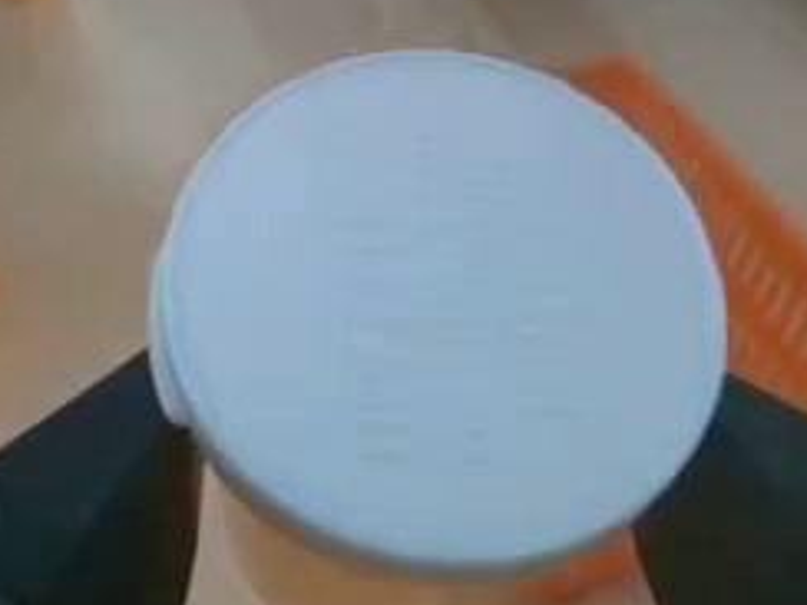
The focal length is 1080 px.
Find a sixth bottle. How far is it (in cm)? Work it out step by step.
Position in the image: (441, 345)
Edge pixels: (325, 68), (546, 578)
Size in pixels = sqrt((546 - 325)^2 + (578 - 68)^2) = 556 px
Physical size ≈ 4.6 cm
Distance = focal length * physical size / size in pixels = 1080 * 4.6 / 556 = 8.9 cm
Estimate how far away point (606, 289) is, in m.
0.087
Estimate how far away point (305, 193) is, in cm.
9.1
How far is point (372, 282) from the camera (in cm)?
8.7
